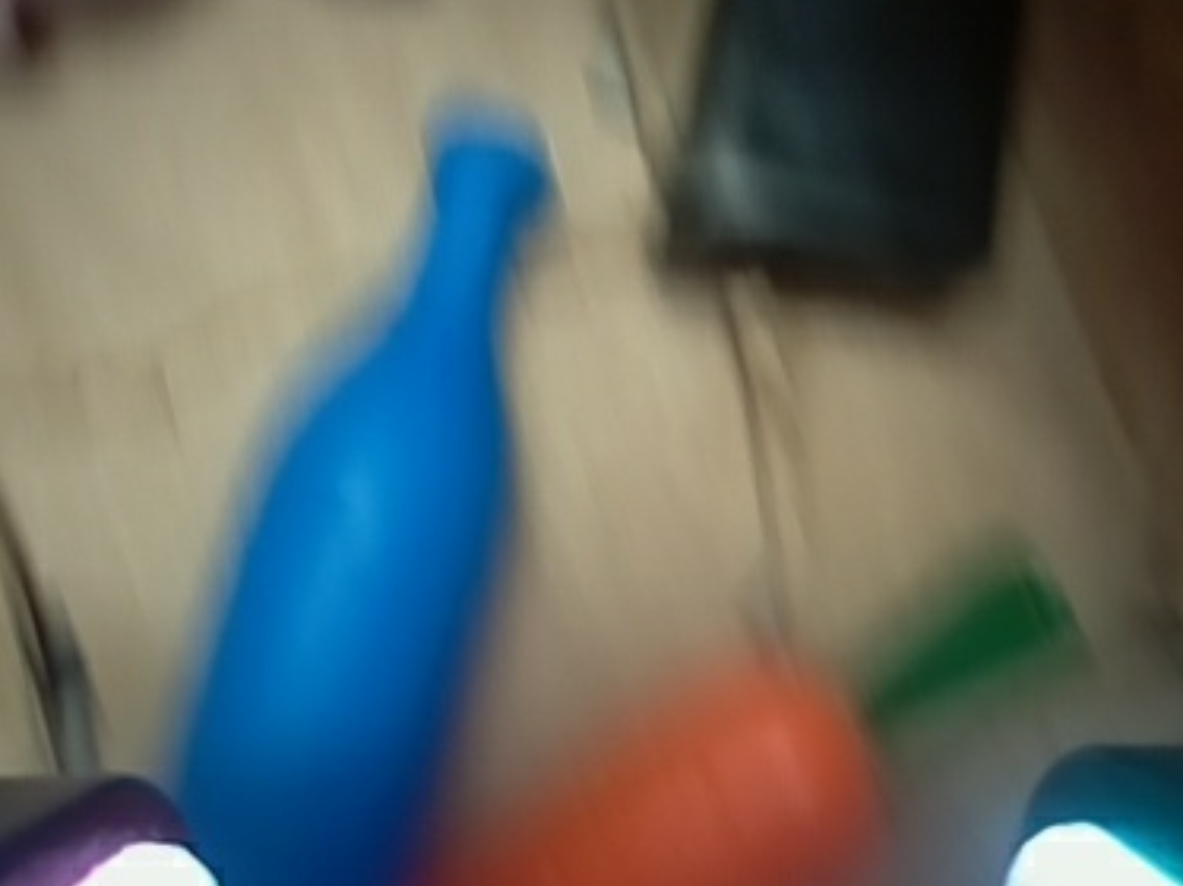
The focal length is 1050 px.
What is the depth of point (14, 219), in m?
0.148
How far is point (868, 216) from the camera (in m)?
0.137
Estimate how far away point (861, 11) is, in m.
0.139
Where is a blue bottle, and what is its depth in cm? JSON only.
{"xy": [365, 558], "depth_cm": 12.5}
